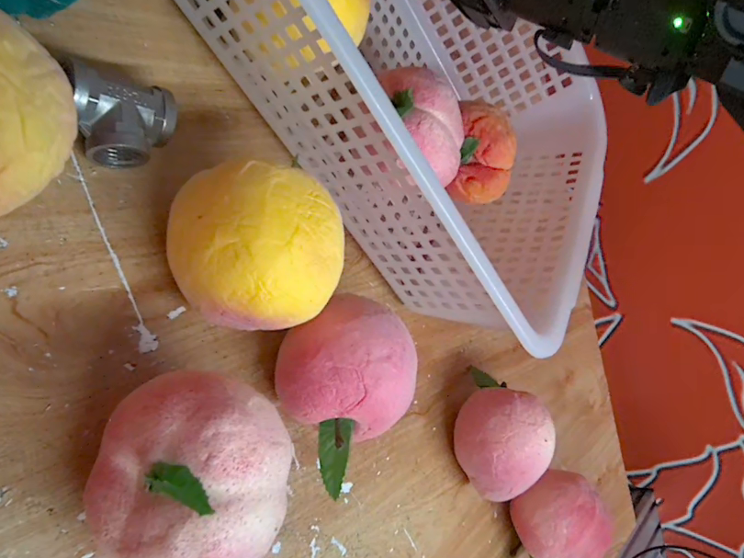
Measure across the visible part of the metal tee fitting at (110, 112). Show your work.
Real size ≈ 3.9 cm
Edges: (92, 161), (123, 78)
Size in pixels = sqrt((123 - 92)^2 + (161 - 78)^2) = 89 px
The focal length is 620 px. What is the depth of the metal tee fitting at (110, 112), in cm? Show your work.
Depth = focal length * real size / size in pixels = 620 * 3.9 / 89 = 27.2 cm
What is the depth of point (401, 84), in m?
0.407
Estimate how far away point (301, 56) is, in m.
0.314
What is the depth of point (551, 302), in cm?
42.7
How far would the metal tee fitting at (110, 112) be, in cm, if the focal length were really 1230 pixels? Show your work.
Depth = focal length * real size / size in pixels = 1230 * 3.9 / 89 = 53.9 cm
